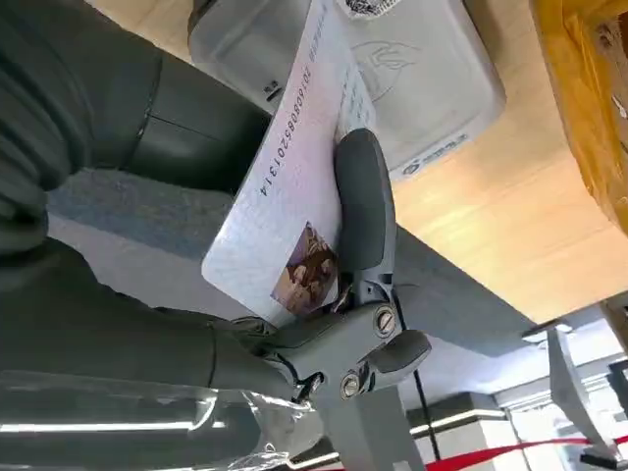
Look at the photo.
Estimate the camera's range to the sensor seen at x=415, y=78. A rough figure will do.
16 centimeters or so.

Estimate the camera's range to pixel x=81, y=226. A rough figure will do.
133 centimeters or so.

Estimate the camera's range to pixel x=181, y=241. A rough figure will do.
149 centimeters or so.

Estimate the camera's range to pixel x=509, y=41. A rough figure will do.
19 centimeters or so.

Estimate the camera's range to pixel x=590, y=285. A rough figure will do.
47 centimeters or so.

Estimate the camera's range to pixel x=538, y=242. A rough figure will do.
36 centimeters or so.

